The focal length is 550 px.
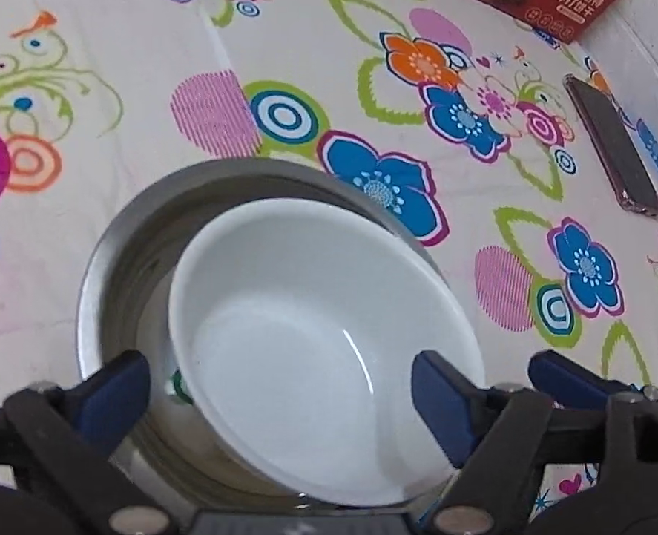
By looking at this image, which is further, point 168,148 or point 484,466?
point 168,148

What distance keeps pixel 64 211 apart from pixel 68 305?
4.2 centimetres

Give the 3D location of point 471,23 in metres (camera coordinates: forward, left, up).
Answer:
(0.476, -0.137, 0.229)

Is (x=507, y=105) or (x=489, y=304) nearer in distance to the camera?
(x=489, y=304)

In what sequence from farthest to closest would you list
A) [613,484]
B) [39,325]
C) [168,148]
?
[168,148], [39,325], [613,484]

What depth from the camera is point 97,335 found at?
0.506 ft

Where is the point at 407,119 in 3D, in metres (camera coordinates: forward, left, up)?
(0.351, -0.052, 0.096)

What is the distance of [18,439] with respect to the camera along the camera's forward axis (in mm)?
78

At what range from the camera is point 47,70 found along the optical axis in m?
0.237

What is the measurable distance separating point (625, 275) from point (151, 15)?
39.3 centimetres

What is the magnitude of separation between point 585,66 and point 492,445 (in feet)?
2.017

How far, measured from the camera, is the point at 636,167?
489 millimetres

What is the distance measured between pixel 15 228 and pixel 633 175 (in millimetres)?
511

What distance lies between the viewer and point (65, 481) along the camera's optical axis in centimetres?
6.7

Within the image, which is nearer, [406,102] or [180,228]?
[180,228]

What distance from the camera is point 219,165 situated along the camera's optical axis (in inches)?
7.94

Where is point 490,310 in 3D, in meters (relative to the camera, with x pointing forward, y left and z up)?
(0.305, -0.092, -0.025)

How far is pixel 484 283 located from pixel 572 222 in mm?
130

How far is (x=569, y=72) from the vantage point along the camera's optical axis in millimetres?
539

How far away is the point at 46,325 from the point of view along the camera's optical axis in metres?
0.189

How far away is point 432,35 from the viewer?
0.427m

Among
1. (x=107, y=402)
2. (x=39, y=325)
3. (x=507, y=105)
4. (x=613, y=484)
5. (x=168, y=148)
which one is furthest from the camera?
(x=507, y=105)
